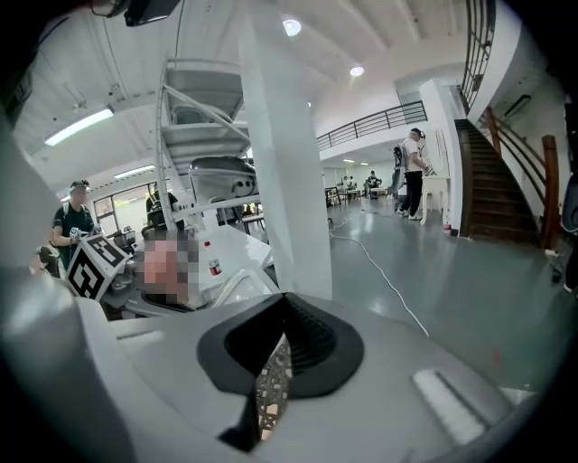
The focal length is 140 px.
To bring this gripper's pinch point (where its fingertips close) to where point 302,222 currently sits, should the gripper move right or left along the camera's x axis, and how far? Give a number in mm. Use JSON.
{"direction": "right", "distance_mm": 71}

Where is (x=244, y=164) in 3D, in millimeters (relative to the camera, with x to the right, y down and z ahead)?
(-249, -368, 734)

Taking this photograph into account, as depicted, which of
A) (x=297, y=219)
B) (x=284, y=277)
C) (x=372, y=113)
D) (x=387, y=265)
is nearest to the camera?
(x=297, y=219)

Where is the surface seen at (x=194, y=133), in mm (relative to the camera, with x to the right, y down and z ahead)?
(-494, -502, 561)

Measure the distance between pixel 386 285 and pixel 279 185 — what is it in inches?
38.86

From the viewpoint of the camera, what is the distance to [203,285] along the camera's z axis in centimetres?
66.5

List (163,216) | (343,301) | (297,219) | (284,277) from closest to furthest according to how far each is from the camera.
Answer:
(297,219)
(284,277)
(343,301)
(163,216)

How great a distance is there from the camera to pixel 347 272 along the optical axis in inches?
42.46

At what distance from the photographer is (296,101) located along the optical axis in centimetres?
49.8

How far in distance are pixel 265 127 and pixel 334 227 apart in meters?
2.111

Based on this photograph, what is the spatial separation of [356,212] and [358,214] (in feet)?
1.102

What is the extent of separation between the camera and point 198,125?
1.691 ft

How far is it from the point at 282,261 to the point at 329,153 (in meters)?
6.934

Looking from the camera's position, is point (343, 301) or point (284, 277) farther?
point (343, 301)

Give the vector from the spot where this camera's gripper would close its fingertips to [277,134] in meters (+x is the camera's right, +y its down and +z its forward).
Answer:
(-0.030, -0.418, 0.369)

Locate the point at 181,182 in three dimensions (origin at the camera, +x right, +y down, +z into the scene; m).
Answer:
(-3.795, -1.620, 4.045)

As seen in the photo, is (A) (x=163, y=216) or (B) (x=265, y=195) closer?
(B) (x=265, y=195)

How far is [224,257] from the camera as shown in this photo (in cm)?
101.1

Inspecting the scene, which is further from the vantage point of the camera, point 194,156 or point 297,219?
point 194,156

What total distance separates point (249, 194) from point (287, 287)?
0.552 meters

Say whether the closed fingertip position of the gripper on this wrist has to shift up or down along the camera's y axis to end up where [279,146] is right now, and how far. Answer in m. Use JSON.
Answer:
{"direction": "up", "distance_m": 0.367}

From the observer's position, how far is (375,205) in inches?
140.91

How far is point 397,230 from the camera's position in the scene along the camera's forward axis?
166.6 centimetres

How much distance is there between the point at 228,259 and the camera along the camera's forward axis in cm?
96.7

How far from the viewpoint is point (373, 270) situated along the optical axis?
101.0cm

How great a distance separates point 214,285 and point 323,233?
25.37 inches

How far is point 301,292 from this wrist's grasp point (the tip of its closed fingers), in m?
0.591
